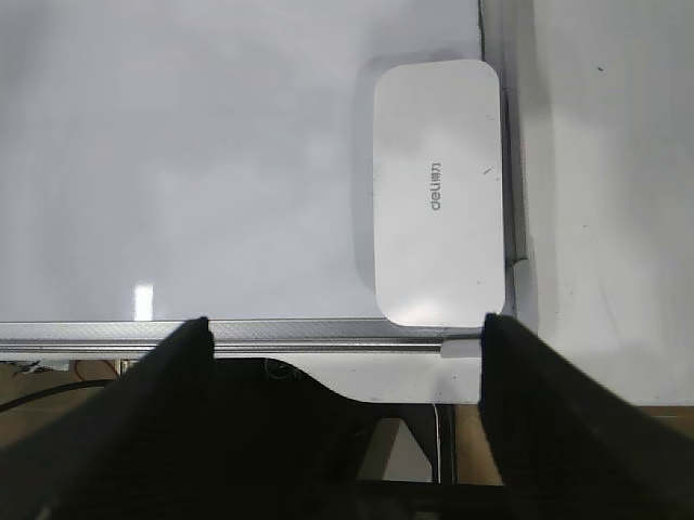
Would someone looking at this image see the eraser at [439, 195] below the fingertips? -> no
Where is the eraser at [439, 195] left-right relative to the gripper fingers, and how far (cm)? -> 5.0 centimeters to the right
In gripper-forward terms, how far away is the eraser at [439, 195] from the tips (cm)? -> approximately 14.6 centimeters
